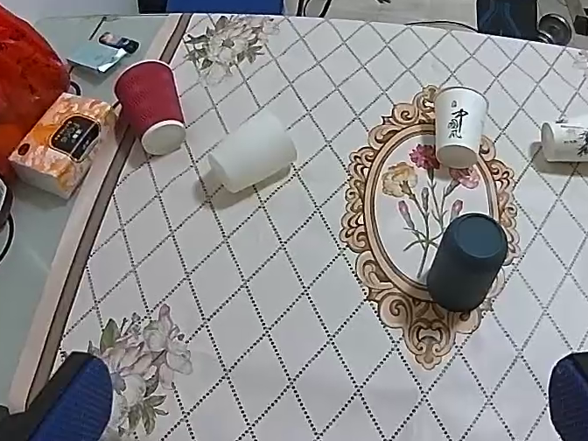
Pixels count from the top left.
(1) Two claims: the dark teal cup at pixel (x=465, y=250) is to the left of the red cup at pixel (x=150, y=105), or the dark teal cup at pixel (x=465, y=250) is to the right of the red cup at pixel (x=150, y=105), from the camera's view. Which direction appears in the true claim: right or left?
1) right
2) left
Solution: 1
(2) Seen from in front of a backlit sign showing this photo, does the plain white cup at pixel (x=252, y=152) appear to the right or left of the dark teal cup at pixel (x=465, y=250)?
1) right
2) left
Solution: 2
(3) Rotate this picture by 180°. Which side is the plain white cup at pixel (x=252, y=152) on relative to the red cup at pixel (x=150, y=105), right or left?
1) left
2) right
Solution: 1
